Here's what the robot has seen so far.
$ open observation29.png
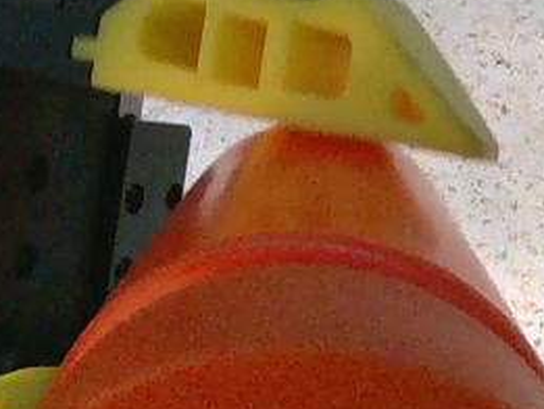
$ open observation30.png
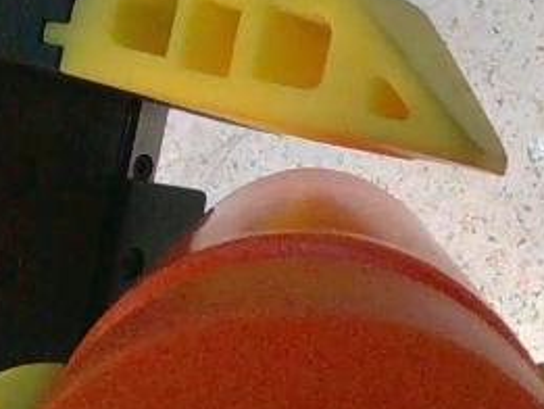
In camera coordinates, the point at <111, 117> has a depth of 15.7cm.
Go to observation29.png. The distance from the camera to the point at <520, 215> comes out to 31.5cm.
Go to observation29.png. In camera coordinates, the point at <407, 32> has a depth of 12.4cm.
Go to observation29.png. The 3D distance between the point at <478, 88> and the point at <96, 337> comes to 27.5cm.
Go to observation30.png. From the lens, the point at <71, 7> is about 12.0cm away.
